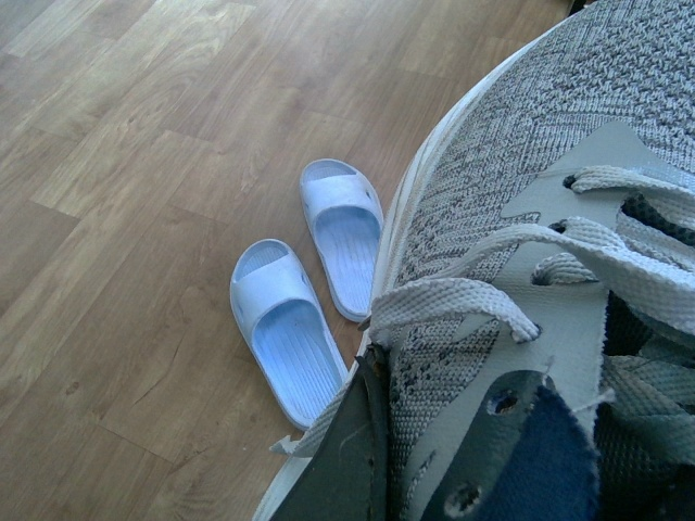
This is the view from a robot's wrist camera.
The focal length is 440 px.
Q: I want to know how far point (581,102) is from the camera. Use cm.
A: Roughly 11.2 cm.
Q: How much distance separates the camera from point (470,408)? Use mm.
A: Looks like 73 mm.
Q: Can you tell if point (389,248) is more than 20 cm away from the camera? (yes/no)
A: No
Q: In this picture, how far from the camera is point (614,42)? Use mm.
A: The depth is 119 mm.
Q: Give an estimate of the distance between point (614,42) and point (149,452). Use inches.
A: About 22.5 in.
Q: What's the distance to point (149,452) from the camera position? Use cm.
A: That's 51.0 cm.
